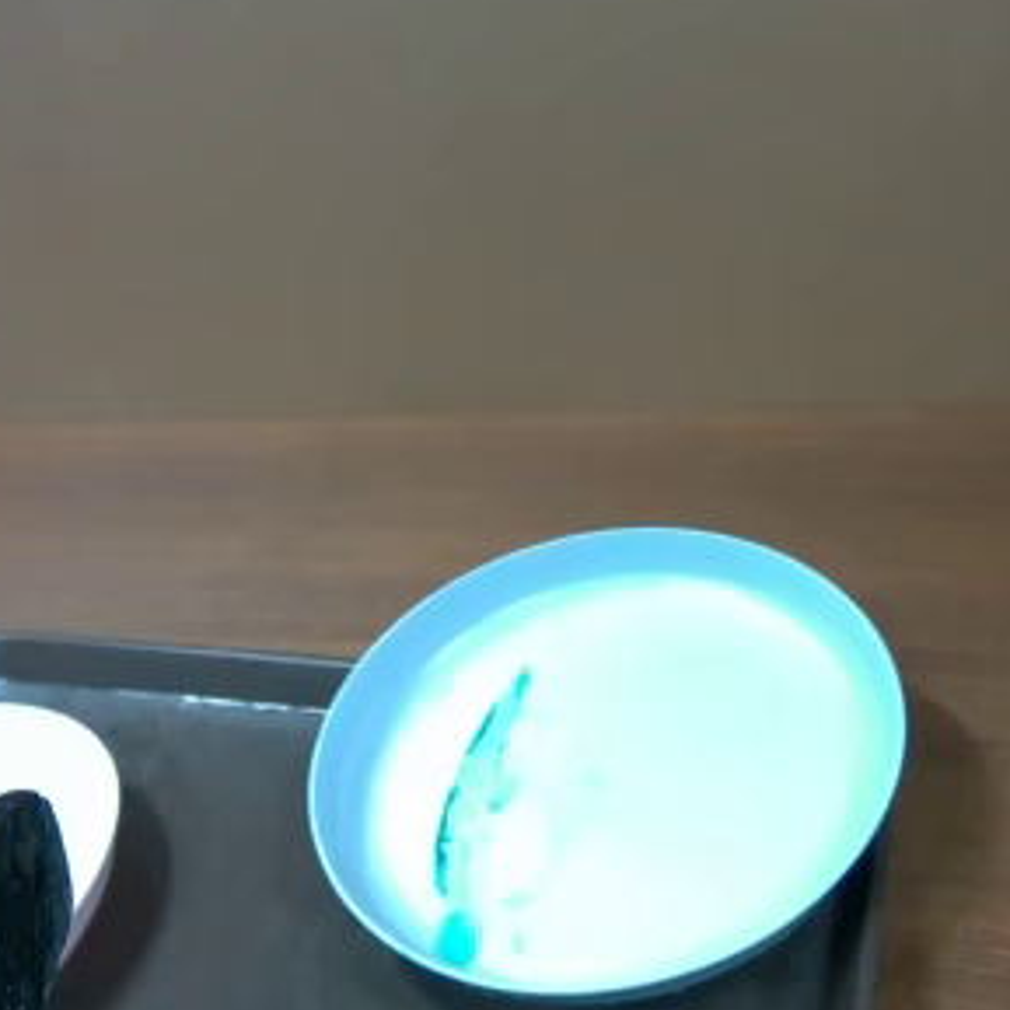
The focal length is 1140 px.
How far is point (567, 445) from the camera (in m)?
0.615
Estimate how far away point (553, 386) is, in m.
0.648
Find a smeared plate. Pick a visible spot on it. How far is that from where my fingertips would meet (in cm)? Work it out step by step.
Where the fingertips would meet: at (609, 849), depth ≈ 9.5 cm
Smeared plate: at (609, 749), depth ≈ 36.4 cm
Forward = object depth - fingertip depth = 36.4 - 9.5 = 26.9 cm
Right of the fingertips ≈ 0.0 cm
Down from the fingertips ≈ 6.7 cm
Total distance = sqrt(forward^2 + right^2 + down^2) = sqrt(26.9^2 + 0.0^2 + 6.7^2) = 27.7 cm
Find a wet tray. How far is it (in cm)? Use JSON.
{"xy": [228, 966], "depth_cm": 32.0}
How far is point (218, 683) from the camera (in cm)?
44.0
